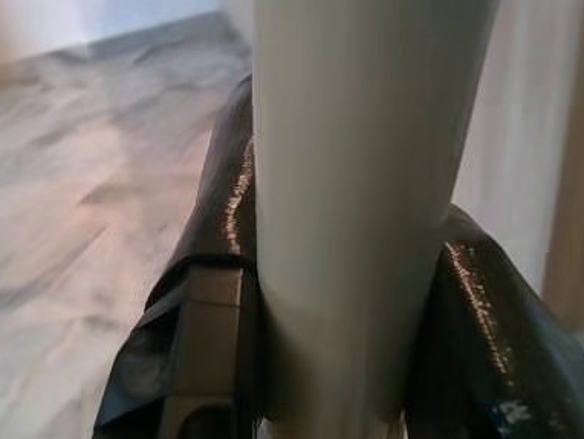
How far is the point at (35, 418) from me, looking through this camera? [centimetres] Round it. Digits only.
101
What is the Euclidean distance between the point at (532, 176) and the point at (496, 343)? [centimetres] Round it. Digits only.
88
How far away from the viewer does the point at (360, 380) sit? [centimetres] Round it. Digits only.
8
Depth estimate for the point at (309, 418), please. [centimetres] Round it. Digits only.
8
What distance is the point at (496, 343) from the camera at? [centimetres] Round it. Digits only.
6
